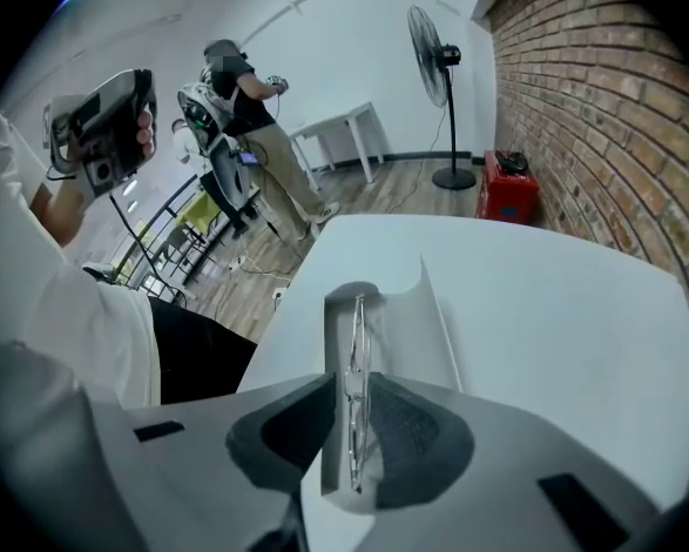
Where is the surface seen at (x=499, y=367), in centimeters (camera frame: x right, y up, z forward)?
(19.2, -11.2, 15.9)

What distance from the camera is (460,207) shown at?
119.3cm

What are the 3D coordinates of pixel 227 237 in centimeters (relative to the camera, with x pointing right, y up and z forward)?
(-180.8, 59.7, 246.8)

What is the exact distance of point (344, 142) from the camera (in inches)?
76.87

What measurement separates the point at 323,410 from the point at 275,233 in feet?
6.562

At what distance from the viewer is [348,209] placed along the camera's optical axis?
5.442 feet

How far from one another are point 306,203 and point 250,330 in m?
1.145

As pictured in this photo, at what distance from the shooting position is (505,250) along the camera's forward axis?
0.784ft

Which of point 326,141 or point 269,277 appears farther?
point 326,141

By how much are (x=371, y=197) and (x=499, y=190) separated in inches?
48.79

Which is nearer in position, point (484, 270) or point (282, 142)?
point (484, 270)

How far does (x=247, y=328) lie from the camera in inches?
51.97

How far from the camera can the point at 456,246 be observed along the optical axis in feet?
0.913

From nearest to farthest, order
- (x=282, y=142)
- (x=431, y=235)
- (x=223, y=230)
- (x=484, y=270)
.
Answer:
(x=484, y=270) → (x=431, y=235) → (x=282, y=142) → (x=223, y=230)

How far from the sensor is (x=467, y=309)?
21.5 centimetres

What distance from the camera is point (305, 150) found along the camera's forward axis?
7.220 feet

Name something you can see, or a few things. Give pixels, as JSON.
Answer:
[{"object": "table", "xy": [566, 317]}, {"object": "open glasses case", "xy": [423, 323]}]

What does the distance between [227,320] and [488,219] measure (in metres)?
2.029
